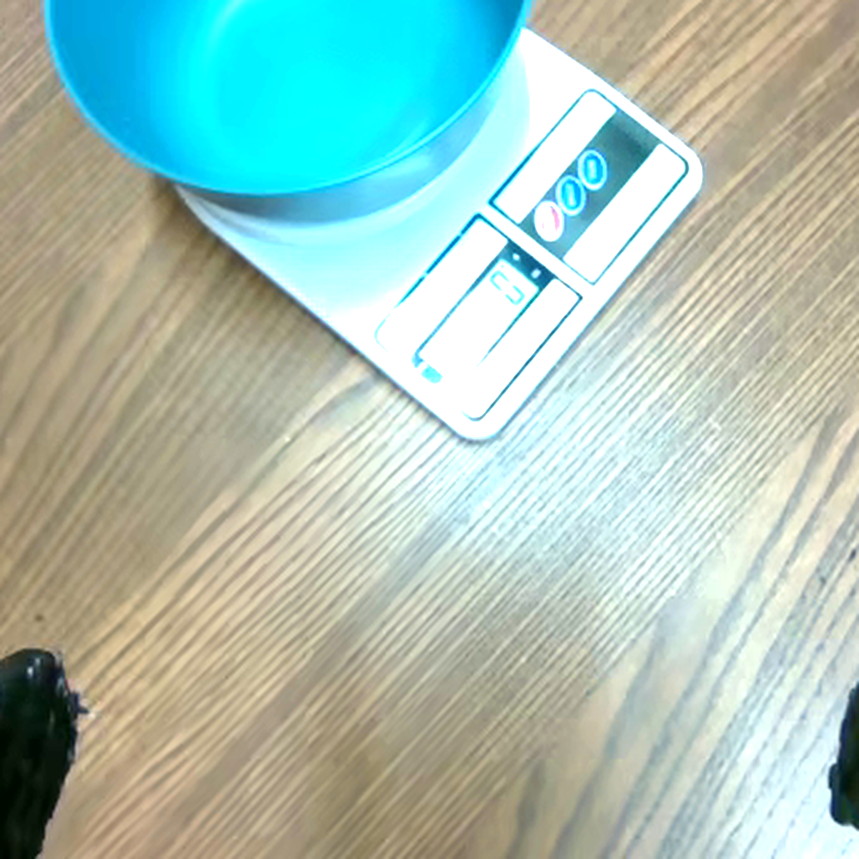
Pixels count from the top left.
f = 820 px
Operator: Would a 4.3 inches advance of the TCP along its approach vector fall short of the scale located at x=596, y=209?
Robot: yes
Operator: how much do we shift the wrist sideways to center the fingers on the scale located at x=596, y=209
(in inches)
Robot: right: 2.1 inches
